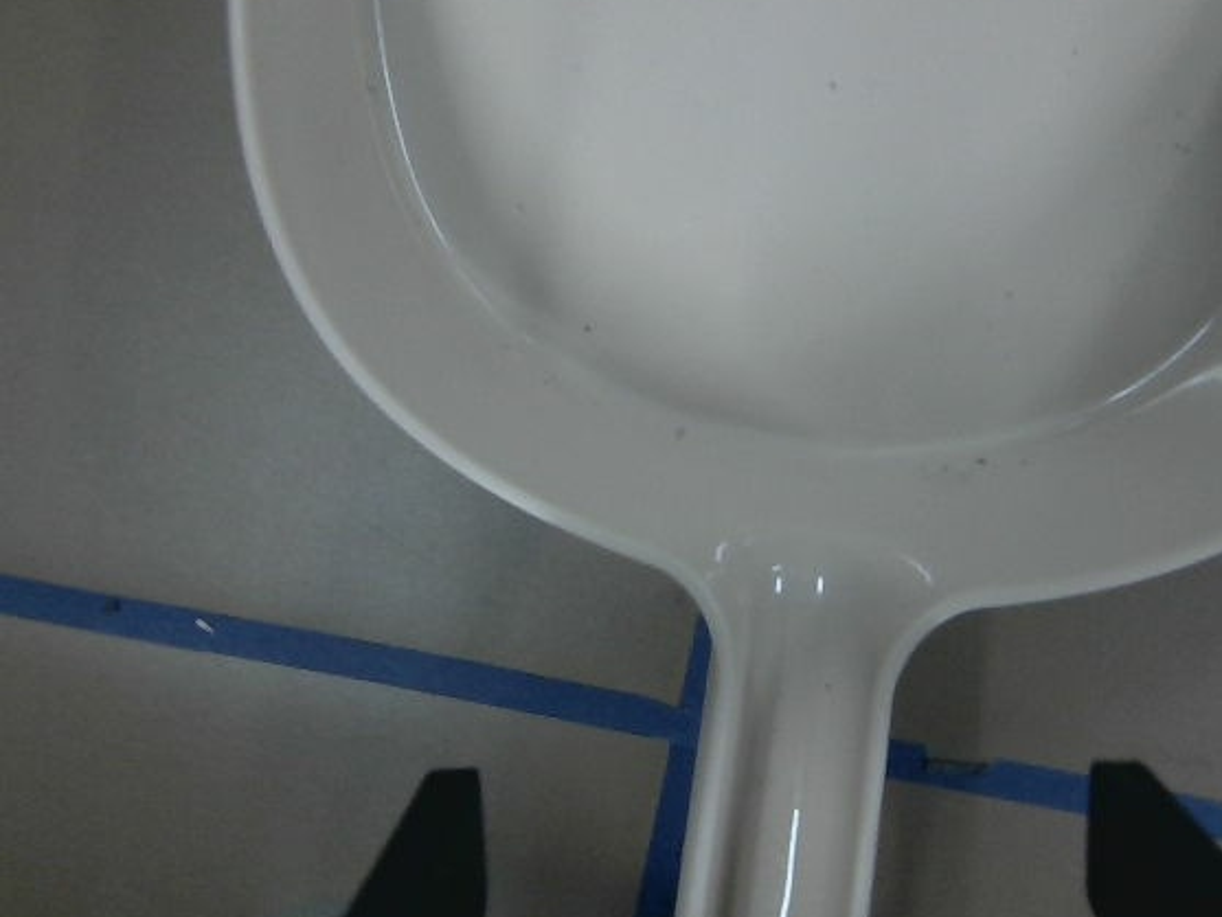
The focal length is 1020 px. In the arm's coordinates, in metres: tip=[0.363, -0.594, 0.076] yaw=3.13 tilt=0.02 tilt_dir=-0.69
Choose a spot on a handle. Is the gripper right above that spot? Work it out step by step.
Handle: at (812, 621)
Going straight down, the gripper lands at: (780, 778)
Error right in the image: about 0.007 m
Error up in the image: about 0.024 m
Image right, in the arm's axes = (cos(yaw), sin(yaw)) = (cos(3.13), sin(3.13)) = (-1.000, 0.012)
Image up, in the arm's axes = (-sin(yaw), cos(yaw)) = (-0.012, -1.000)
Move = error right * image right + error up * image up = 0.007 * (-1.000, 0.012) + 0.024 * (-0.012, -1.000) = (-0.007, -0.024) m
Target = tip + move = (0.363, -0.594) + (-0.007, -0.024) = (0.356, -0.618) m
Length of the move = sqrt((-0.007)^2 + (-0.024)^2) = 0.025 m
Lined up (within 0.02 m)? 0.025 >= 0.02, so no
